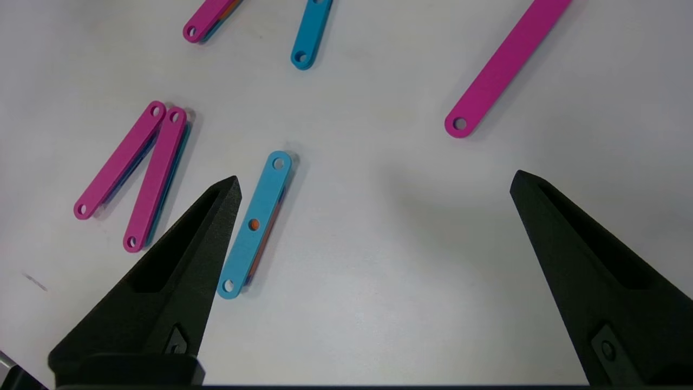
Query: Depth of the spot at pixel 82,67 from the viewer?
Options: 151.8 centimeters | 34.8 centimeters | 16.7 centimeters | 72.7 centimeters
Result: 34.8 centimeters
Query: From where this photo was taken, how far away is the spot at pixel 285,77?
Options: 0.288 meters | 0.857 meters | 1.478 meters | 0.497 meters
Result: 0.288 meters
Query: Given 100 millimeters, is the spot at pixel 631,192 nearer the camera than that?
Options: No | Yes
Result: No
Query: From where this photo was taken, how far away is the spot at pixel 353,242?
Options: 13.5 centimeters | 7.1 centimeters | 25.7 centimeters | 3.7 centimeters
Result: 25.7 centimeters
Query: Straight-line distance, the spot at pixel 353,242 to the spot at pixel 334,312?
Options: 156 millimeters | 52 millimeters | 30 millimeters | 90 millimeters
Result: 52 millimeters
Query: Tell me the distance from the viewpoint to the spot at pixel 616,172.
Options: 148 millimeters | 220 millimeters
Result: 220 millimeters
